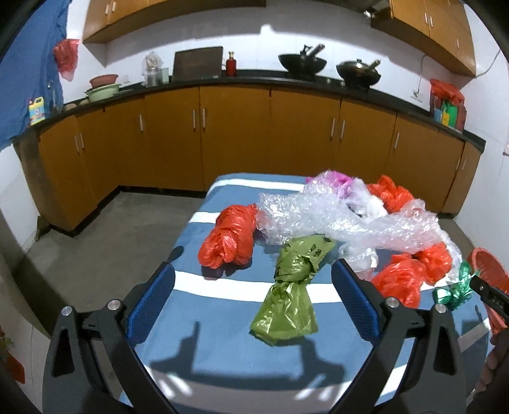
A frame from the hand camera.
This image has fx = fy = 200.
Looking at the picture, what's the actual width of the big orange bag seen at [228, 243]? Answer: To fit around the big orange bag seen at [228, 243], the fingers should spread 2.1 inches.
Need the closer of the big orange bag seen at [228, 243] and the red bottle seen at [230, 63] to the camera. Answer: Of the big orange bag seen at [228, 243] and the red bottle seen at [230, 63], the one in front from the camera's view is the big orange bag.
